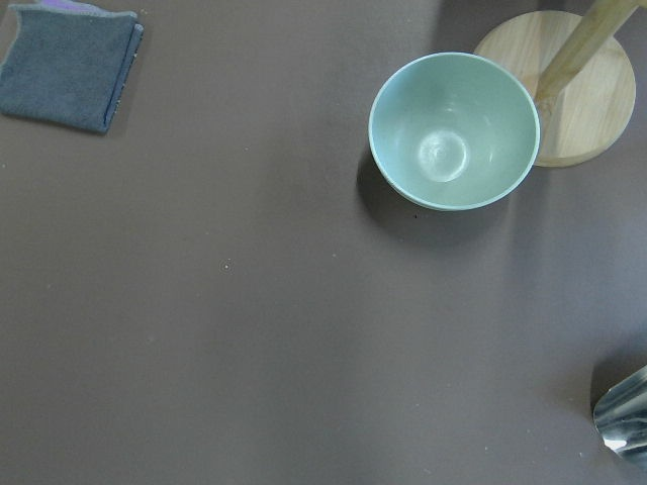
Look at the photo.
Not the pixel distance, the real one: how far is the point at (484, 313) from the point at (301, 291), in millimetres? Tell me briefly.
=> The distance separating the point at (484, 313) and the point at (301, 291) is roughly 159 mm.
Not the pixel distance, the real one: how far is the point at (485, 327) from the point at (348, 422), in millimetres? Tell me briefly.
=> The distance separating the point at (485, 327) and the point at (348, 422) is roughly 141 mm.
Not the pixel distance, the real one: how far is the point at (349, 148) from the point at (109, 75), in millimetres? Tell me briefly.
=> The distance separating the point at (349, 148) and the point at (109, 75) is roughly 243 mm.
